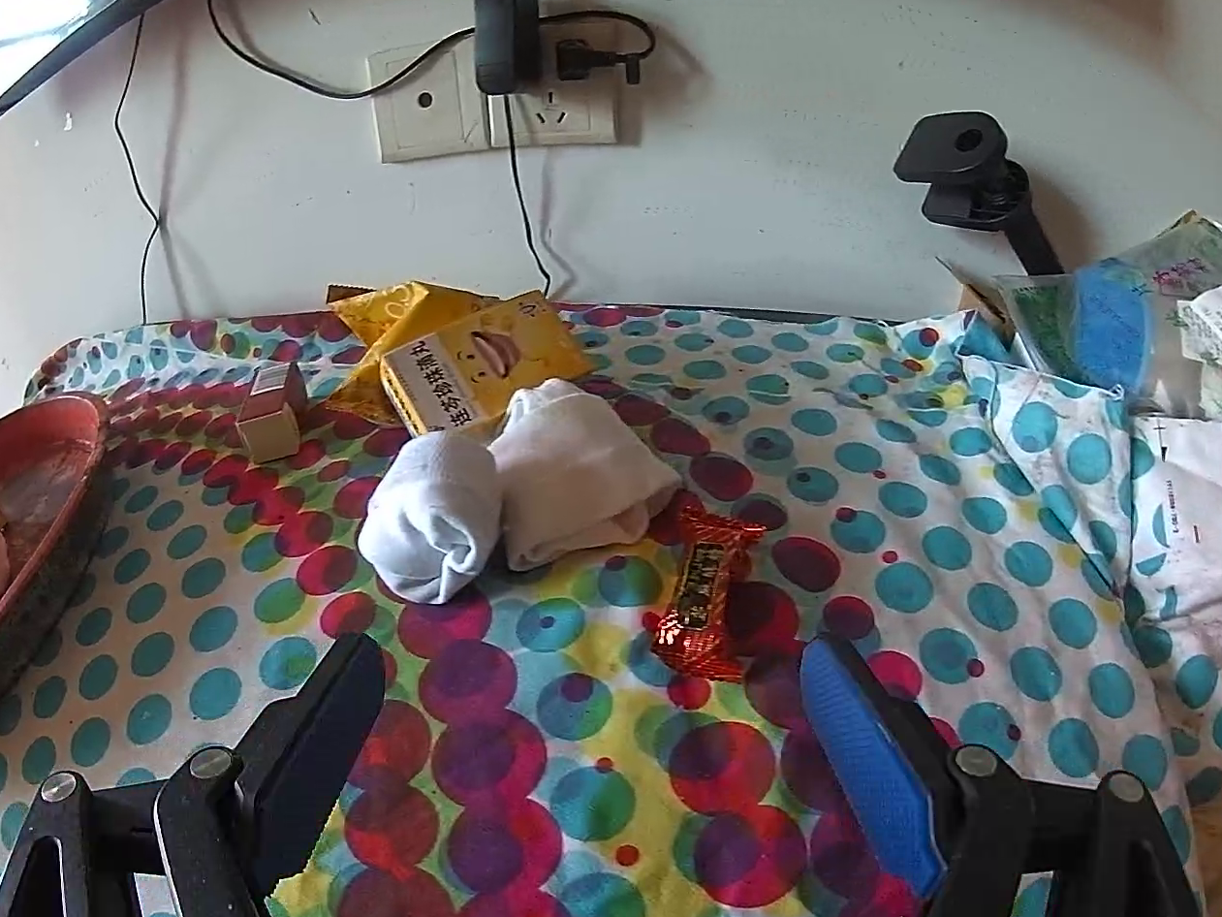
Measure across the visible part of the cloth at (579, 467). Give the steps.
Physical size ≈ 7.0 cm
Endpoints: (557, 379), (600, 547)
Size in pixels = √((600 − 557)² + (547 − 379)²) = 173 px
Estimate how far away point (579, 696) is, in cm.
18.7
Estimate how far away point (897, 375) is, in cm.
33.0
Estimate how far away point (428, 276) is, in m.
0.431
